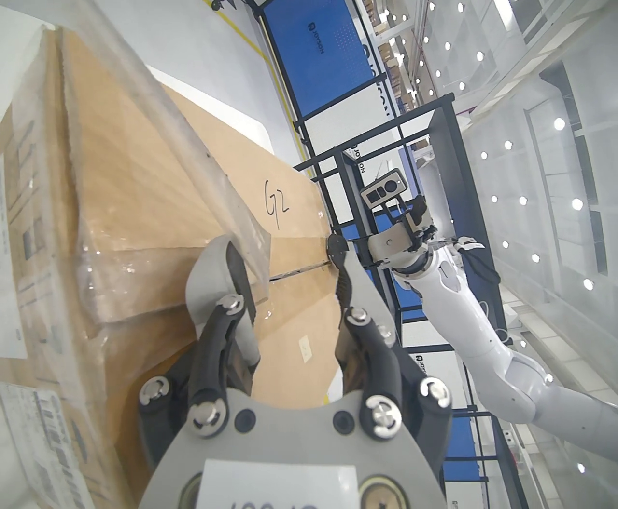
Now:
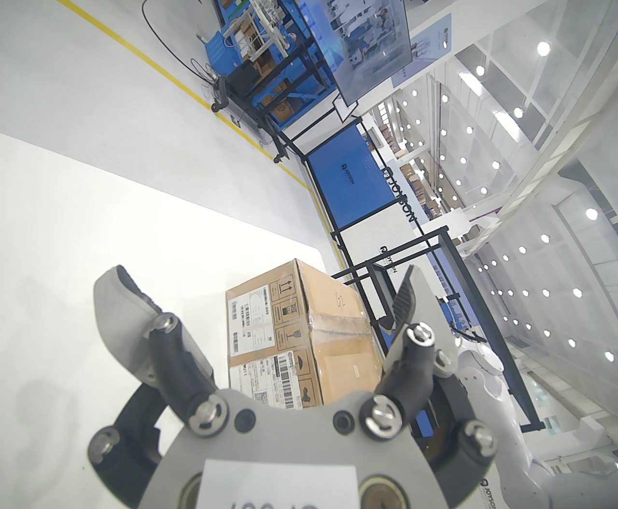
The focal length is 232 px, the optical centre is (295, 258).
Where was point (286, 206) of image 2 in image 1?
[231, 77]
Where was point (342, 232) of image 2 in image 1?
[306, 122]
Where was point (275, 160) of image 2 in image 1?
[213, 5]
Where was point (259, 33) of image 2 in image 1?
out of view
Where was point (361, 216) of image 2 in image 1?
[330, 100]
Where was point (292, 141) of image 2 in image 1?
out of view
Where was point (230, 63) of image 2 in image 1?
out of view
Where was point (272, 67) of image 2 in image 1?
out of view
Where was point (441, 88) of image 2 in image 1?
out of view
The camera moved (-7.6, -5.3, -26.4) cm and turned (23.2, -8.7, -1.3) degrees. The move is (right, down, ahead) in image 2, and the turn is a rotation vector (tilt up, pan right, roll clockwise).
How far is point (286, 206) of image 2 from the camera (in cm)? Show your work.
Same point in image 1: (231, 77)
Lens distortion: too large to triangulate
Depth ≈ 259.2 cm
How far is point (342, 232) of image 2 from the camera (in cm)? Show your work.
Same point in image 1: (306, 122)
Lens distortion: small
Without the rotation = (306, 122) rotated by (-23.2, 8.7, 1.3) degrees = (340, 228)
Parallax in y = 228 − 232 = -4 px, too small to triangulate
Depth ≈ 348.1 cm
